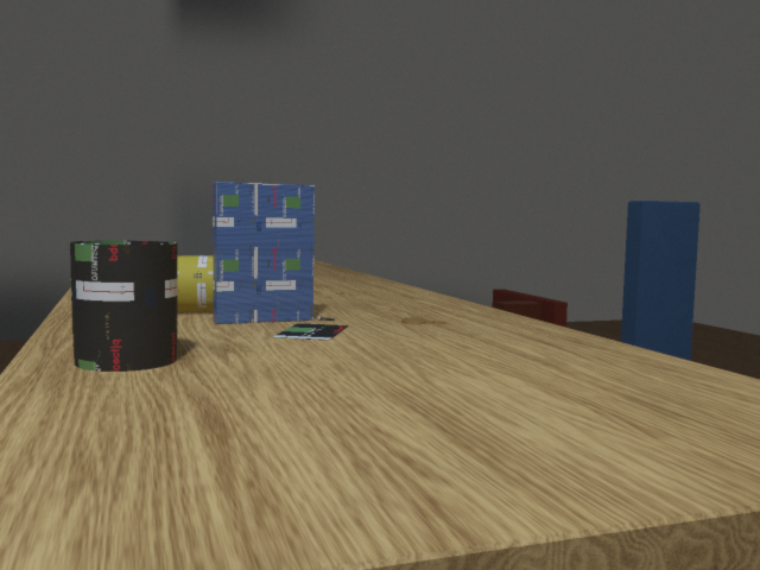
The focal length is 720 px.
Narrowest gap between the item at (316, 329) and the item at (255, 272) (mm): 20 mm
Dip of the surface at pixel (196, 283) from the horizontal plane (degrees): 83 deg
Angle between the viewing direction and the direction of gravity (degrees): 85 deg
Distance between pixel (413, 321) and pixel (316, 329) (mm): 111 mm
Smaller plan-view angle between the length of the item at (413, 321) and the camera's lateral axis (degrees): 11 deg
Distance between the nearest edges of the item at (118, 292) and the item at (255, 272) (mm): 122 mm
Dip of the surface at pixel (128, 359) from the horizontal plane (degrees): 88 deg
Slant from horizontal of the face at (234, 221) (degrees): 90 deg
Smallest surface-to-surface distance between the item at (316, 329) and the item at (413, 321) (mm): 63 mm
